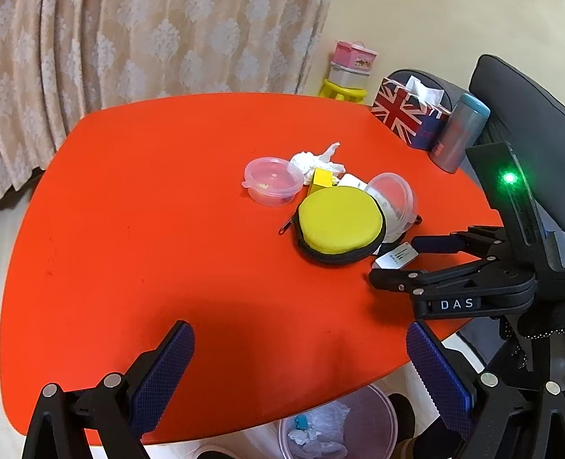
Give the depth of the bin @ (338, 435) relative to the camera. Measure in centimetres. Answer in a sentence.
The distance from the camera to the bin @ (338, 435) is 44.8 centimetres.
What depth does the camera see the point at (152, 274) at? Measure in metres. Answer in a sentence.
The camera sees the point at (152, 274) at a depth of 0.185 metres.
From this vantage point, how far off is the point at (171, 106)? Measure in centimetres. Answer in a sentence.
The distance from the camera to the point at (171, 106) is 40.0 centimetres.
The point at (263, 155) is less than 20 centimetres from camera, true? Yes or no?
no
